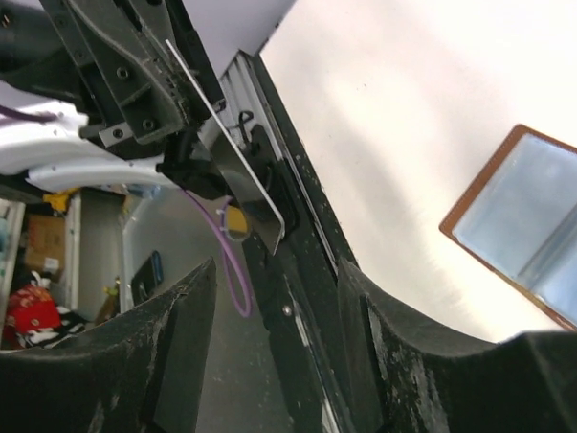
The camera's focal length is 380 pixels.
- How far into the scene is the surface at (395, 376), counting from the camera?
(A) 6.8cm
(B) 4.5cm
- A
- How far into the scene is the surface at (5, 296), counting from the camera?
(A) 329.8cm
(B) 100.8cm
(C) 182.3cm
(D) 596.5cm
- C
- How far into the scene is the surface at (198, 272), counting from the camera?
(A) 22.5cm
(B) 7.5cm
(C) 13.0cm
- C
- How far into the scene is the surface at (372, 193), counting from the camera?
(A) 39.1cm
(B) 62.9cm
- A
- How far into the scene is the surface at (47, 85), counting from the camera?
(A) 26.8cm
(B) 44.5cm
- A
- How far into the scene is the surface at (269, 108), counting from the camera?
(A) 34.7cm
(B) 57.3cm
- B
